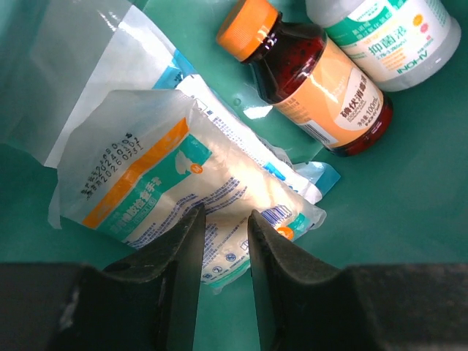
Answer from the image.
### Left or right of the claw is the white bottle seen at (400, 40)?
right

### Is the white bottle seen at (400, 40) beyond where the jaws end up after a 7 cm advance along their pointing direction? Write 1 for yes and 0 for no.
0

